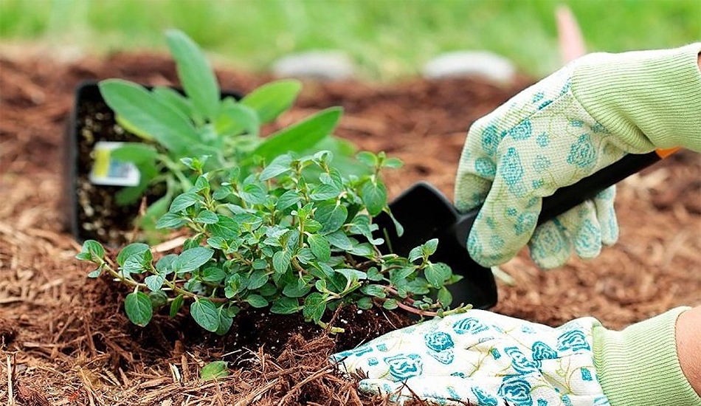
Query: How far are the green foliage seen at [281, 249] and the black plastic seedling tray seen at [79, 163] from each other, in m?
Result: The distance of the green foliage seen at [281, 249] from the black plastic seedling tray seen at [79, 163] is about 0.364 metres.
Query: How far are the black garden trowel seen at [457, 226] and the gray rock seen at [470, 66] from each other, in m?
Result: The distance of the black garden trowel seen at [457, 226] from the gray rock seen at [470, 66] is about 0.738 metres.
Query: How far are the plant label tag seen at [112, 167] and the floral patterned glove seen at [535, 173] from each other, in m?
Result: The distance of the plant label tag seen at [112, 167] from the floral patterned glove seen at [535, 173] is about 0.409 metres.
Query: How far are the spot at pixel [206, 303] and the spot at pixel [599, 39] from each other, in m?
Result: The distance of the spot at pixel [206, 303] from the spot at pixel [599, 39] is about 1.103 metres.
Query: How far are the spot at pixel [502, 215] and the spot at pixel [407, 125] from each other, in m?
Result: The distance of the spot at pixel [502, 215] from the spot at pixel [407, 125] is about 0.592 metres.
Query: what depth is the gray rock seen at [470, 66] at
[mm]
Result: The gray rock seen at [470, 66] is at a depth of 1590 millimetres.
